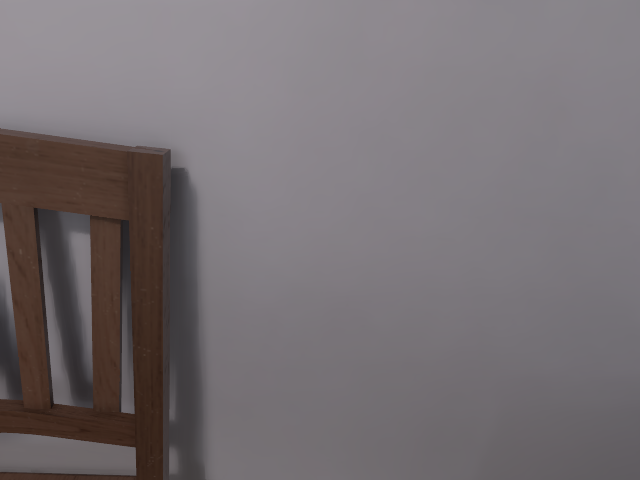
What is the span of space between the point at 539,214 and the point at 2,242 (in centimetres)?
66.9

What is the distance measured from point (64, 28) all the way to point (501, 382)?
2.423 ft

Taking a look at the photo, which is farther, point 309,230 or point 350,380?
point 350,380

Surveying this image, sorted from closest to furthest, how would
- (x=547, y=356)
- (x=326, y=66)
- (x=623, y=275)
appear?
1. (x=326, y=66)
2. (x=623, y=275)
3. (x=547, y=356)

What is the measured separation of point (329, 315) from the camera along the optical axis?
2.061 ft

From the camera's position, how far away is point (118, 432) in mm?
573

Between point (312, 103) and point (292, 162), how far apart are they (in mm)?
71

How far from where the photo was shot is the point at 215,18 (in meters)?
0.45

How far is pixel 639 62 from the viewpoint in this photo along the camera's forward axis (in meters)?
0.49

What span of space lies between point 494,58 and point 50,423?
0.69 metres

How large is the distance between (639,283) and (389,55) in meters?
0.48

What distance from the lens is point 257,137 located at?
50.9 cm

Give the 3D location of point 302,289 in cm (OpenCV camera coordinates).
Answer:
(-2.4, 6.7, 60.6)

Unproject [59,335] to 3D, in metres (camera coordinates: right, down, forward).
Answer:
(-0.357, 0.131, 0.617)

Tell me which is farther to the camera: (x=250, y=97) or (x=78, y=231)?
(x=78, y=231)

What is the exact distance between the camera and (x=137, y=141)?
503 millimetres

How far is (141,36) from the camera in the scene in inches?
17.93

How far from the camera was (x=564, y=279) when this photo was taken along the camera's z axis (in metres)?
0.62

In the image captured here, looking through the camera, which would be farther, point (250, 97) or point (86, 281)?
point (86, 281)

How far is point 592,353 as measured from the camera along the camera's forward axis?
69.0cm

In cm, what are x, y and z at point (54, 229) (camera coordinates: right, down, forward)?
(-32.2, -1.3, 54.6)

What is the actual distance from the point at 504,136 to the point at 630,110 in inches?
5.74

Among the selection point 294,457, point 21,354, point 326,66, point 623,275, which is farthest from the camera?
point 294,457
